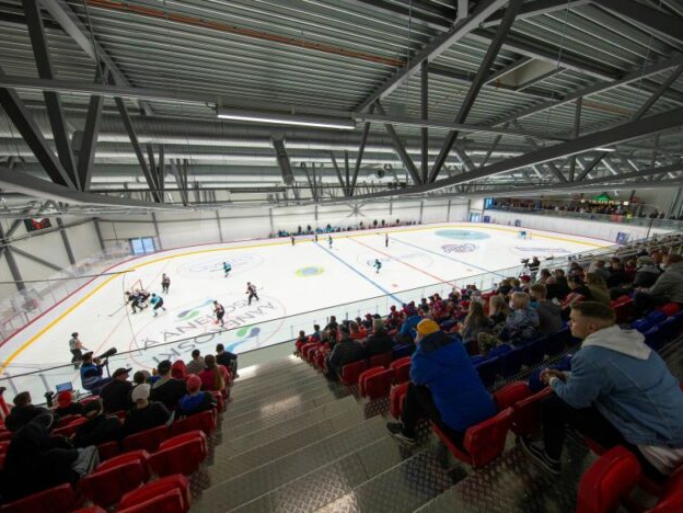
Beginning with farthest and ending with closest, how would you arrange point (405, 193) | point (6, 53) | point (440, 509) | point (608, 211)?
point (608, 211), point (405, 193), point (6, 53), point (440, 509)

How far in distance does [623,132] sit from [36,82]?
5454 mm

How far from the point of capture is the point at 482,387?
200 centimetres

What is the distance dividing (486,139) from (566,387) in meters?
10.2

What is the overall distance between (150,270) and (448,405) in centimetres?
2073

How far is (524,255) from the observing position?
18.9 meters

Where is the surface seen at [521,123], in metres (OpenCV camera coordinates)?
(4.90, -3.60, 7.46)

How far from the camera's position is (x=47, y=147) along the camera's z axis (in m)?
3.06

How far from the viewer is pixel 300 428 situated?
309cm

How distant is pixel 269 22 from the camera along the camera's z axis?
311cm

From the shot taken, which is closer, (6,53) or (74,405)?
(6,53)

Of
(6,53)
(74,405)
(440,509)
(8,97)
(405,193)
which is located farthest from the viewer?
(405,193)

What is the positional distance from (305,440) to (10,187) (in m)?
3.83

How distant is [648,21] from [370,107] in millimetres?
3580

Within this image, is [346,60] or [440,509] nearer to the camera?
[440,509]

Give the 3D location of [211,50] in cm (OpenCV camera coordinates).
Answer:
(-165, -262, 362)

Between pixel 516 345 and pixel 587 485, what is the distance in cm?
216

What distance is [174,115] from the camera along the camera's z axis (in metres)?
5.75

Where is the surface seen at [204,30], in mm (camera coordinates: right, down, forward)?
(-1544, -2555, 3206)

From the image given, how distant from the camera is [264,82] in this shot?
4372 mm

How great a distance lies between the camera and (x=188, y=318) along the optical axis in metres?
11.4

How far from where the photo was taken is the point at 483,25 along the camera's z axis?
10.1ft

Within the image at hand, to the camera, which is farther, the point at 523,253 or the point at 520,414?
the point at 523,253
